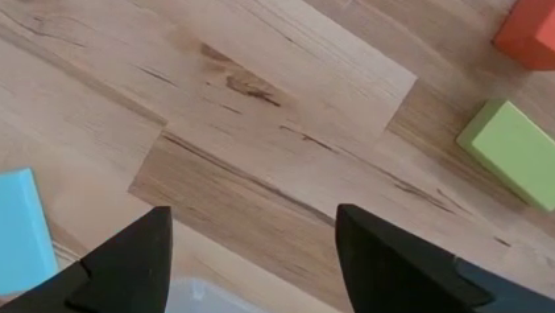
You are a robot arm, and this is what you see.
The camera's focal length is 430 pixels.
Turned upside down, would this picture show the lime green bar on the gripper's right?

no

To move the lime green bar closer to the middle of the picture, which way would it have to go, left or right?

left

